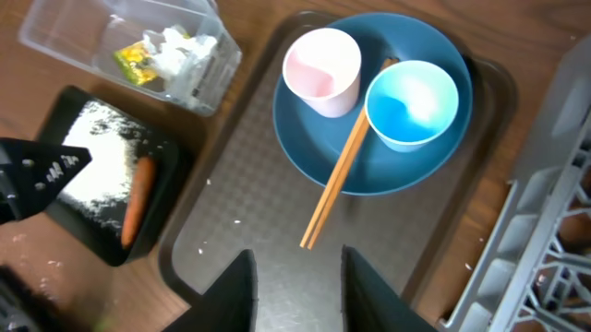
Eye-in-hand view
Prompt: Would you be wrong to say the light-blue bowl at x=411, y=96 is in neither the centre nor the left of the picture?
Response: No.

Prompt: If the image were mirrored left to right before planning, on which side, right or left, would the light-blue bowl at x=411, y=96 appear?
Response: Left.

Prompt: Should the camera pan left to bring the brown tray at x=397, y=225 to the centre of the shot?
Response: No.

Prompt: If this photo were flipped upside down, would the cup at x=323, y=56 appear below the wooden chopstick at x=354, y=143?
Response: Yes.

